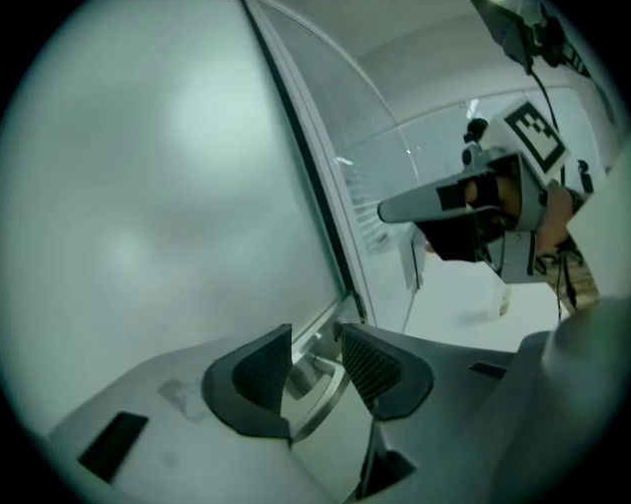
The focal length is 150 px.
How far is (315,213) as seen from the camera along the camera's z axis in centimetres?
24.2

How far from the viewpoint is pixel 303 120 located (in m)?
0.208

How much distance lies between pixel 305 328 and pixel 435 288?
68.7 centimetres

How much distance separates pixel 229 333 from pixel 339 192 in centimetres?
25.3

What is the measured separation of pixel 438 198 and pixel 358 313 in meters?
0.232

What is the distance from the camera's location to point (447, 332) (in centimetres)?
36.0

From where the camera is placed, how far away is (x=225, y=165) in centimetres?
14.5

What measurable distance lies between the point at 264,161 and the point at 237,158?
0.126 feet

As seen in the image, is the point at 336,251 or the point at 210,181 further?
the point at 336,251

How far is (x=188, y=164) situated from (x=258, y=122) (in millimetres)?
129

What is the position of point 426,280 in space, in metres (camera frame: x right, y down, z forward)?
(0.563, 0.148, 0.656)

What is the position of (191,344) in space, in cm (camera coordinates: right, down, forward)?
(-11.6, 8.7, 10.5)

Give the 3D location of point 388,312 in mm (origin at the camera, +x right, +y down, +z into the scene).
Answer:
(210, 176, 391)

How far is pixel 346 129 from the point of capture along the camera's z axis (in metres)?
0.361

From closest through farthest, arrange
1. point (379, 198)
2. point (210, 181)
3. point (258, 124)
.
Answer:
1. point (210, 181)
2. point (258, 124)
3. point (379, 198)

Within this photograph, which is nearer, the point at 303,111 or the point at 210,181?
the point at 210,181

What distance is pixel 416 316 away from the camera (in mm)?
485

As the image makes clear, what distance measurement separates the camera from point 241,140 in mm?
159

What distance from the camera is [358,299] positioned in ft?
0.848

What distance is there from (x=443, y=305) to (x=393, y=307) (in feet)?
0.884

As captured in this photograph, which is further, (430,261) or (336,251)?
(430,261)

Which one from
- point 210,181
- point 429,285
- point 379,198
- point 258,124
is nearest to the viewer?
point 210,181

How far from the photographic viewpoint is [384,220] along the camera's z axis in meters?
0.136
